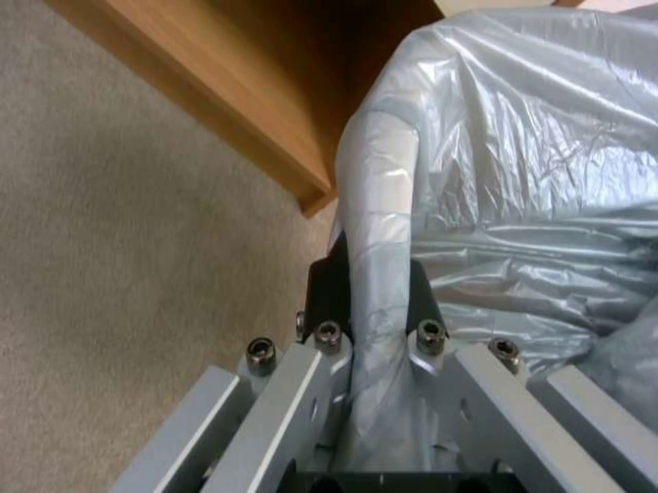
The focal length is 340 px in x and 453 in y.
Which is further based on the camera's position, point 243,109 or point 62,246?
point 243,109

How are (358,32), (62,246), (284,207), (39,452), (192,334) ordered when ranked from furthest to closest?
1. (358,32)
2. (284,207)
3. (192,334)
4. (62,246)
5. (39,452)

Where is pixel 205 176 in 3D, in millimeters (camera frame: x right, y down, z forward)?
(-150, -65, 402)

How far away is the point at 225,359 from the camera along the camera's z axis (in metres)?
0.37

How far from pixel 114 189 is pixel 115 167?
0.02 meters

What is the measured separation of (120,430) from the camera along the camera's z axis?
0.985 ft

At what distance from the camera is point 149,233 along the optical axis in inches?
13.81

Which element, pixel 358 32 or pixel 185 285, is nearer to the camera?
pixel 185 285

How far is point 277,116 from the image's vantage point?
0.40 m

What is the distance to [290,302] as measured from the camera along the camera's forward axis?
17.26 inches

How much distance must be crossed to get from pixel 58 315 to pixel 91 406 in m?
0.07

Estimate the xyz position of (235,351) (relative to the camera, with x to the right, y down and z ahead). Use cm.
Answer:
(-10.8, 8.9, 38.2)

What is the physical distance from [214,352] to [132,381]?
8.0 cm

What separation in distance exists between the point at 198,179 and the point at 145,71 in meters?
0.10

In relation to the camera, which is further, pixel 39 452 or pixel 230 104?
pixel 230 104

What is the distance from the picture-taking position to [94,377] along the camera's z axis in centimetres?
29.7

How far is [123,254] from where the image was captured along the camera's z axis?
33.2 centimetres

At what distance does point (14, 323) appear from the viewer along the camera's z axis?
27.2cm

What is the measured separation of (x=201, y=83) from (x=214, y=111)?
43 millimetres

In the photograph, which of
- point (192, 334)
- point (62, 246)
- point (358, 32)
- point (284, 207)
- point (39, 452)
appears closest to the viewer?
point (39, 452)

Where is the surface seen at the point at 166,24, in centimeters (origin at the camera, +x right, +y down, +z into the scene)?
(-16.7, -17.1, 33.5)

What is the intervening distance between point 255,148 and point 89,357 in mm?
243

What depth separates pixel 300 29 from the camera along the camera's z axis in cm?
46.4
